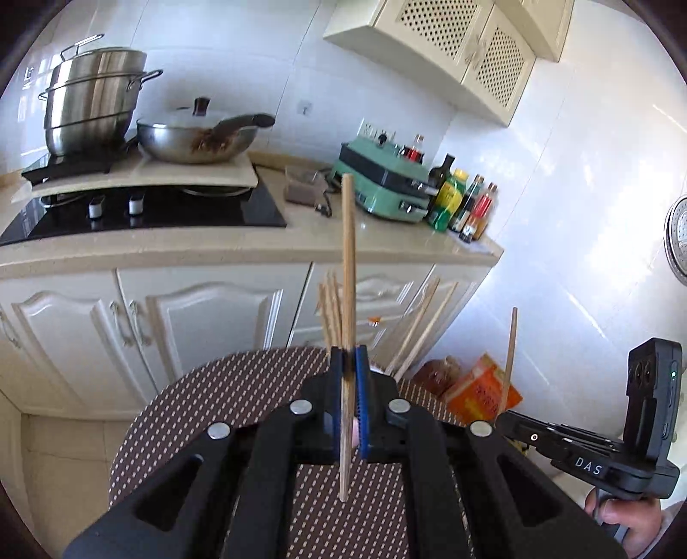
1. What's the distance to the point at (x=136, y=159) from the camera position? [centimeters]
It's 41.4cm away.
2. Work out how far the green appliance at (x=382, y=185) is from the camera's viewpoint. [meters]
Maybe 0.694m.
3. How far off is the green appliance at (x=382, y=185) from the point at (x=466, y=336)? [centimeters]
Straight line: 79.3cm.
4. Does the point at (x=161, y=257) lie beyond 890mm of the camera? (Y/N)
N.
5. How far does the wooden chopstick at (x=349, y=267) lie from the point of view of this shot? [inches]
I'd estimate 5.5in.
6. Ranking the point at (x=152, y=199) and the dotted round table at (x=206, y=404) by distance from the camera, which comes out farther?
The point at (x=152, y=199) sits farther back.
